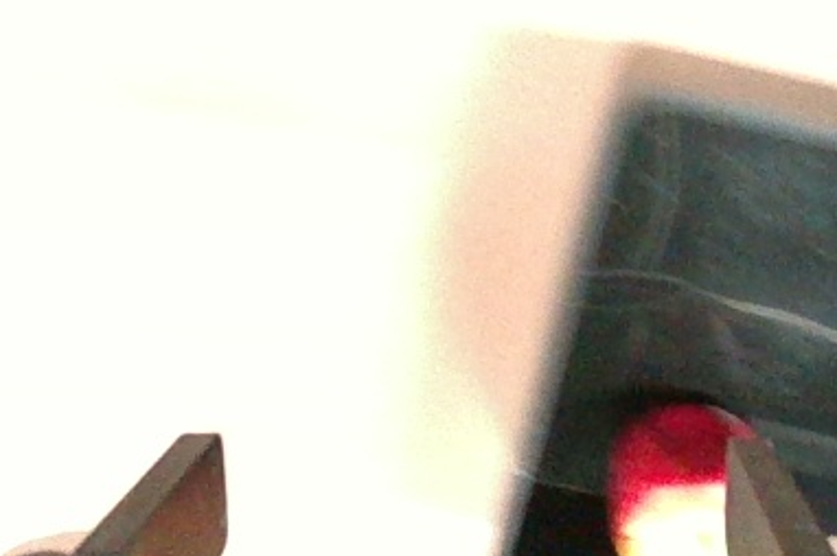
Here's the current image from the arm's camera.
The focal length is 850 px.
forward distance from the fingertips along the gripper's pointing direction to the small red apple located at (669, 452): 18.7 centimetres
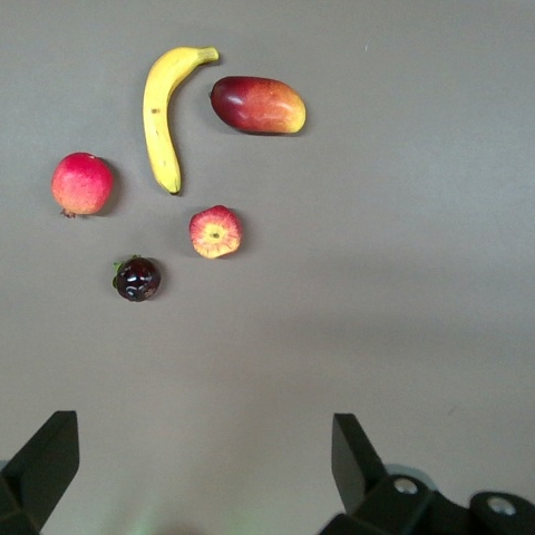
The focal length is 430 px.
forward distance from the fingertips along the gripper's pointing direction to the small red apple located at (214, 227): 38.8 centimetres
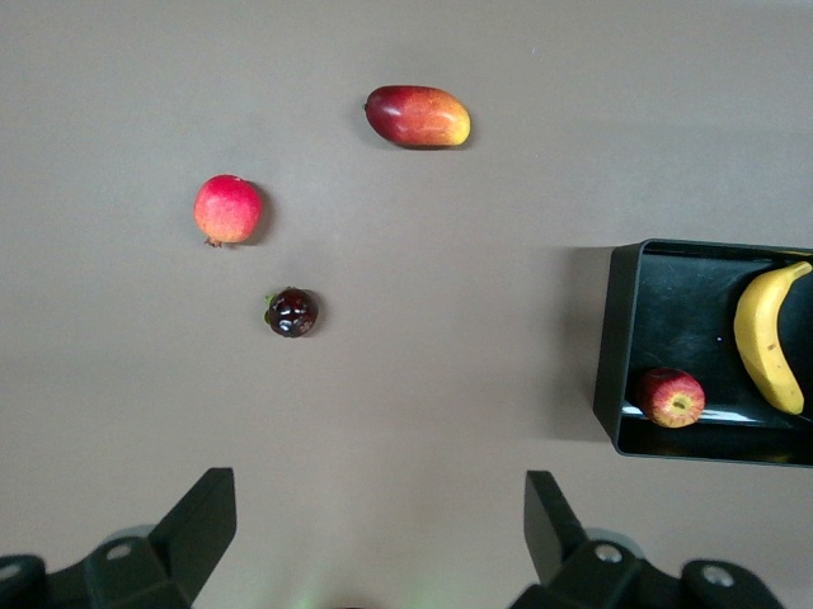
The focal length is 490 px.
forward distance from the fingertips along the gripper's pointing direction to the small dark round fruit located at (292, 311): 42.7 centimetres
